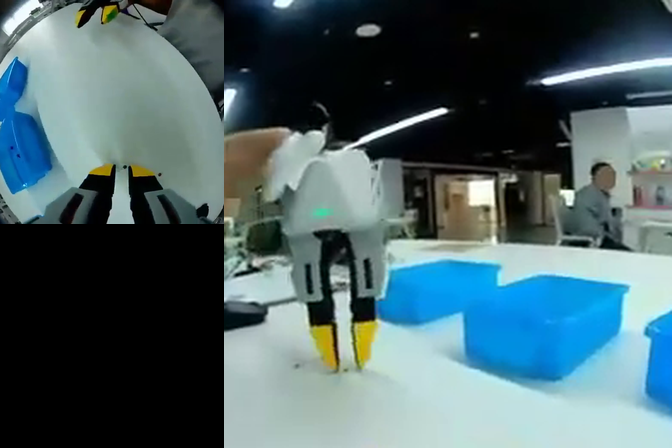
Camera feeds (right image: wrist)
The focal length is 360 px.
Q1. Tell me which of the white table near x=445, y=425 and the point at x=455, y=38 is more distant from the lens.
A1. That would be the point at x=455, y=38.

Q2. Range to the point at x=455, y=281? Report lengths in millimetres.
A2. Its depth is about 476 millimetres.

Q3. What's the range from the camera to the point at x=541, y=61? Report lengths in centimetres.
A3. About 361.6 centimetres from the camera.

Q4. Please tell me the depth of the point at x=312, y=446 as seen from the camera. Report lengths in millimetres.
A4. Looks like 184 millimetres.

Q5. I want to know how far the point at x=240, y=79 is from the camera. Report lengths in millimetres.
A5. 3385 millimetres.

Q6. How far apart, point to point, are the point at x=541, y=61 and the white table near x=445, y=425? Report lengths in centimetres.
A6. 405.9 centimetres

